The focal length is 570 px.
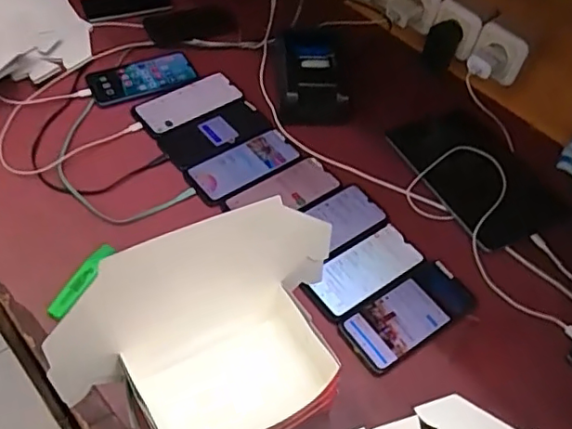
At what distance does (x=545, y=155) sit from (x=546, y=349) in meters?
0.378

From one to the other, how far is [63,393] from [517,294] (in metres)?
0.545

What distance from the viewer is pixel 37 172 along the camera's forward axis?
2.594 ft

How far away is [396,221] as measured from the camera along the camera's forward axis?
30.87 inches

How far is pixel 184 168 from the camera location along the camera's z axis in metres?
0.814

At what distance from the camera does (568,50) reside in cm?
80.1

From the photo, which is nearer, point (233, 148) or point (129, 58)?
point (233, 148)

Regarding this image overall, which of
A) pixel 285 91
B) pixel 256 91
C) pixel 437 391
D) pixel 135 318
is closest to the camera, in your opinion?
pixel 135 318

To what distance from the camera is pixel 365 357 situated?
2.153 feet

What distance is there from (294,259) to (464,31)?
52.6 cm

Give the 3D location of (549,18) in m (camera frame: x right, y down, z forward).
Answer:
(0.367, -0.274, 0.792)

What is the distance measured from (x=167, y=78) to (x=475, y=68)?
1.594ft

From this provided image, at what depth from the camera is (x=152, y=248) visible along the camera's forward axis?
47.1 centimetres

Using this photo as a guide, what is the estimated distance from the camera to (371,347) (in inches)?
26.15

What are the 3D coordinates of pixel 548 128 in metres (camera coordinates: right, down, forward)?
(0.404, -0.132, 0.874)

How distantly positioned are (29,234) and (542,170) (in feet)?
2.588

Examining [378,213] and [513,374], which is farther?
[378,213]

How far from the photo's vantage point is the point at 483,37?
0.862 meters

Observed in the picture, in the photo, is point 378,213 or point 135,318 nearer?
point 135,318

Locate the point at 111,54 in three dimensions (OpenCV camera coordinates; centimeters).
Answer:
(-29.1, -26.8, 95.0)

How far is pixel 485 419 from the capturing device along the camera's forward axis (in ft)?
1.934

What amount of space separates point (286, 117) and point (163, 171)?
21.0 centimetres

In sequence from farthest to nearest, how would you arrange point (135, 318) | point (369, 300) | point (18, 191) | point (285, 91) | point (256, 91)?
point (256, 91), point (285, 91), point (18, 191), point (369, 300), point (135, 318)
